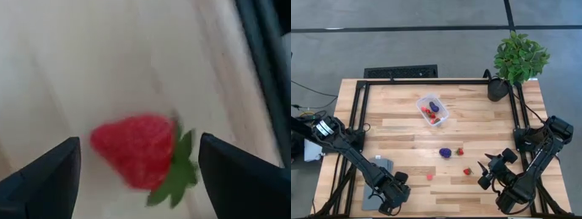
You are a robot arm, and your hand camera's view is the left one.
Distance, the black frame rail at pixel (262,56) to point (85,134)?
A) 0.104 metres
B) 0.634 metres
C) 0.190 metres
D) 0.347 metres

A) 0.104 metres

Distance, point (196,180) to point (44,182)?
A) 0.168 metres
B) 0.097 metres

B) 0.097 metres

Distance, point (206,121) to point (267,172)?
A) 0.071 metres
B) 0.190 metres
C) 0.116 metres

A) 0.071 metres

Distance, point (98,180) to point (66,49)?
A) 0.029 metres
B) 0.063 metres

B) 0.063 metres

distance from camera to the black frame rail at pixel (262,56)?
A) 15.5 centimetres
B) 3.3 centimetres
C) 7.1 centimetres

A) 15.5 centimetres

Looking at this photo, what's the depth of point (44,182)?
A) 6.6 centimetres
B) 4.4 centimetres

A) 6.6 centimetres

